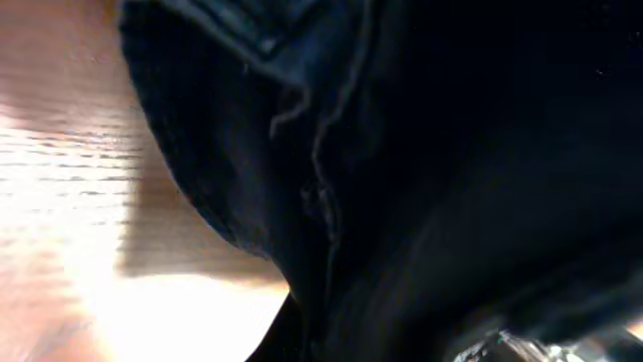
Depth comparison of the surface at [61, 61] and the surface at [269, 306]: the farther is the surface at [269, 306].
Checking the surface at [161, 256] against the surface at [58, 134], the one with less depth is the surface at [58, 134].
Along the camera's viewing axis, the surface at [183, 199] is 14.4 cm out.
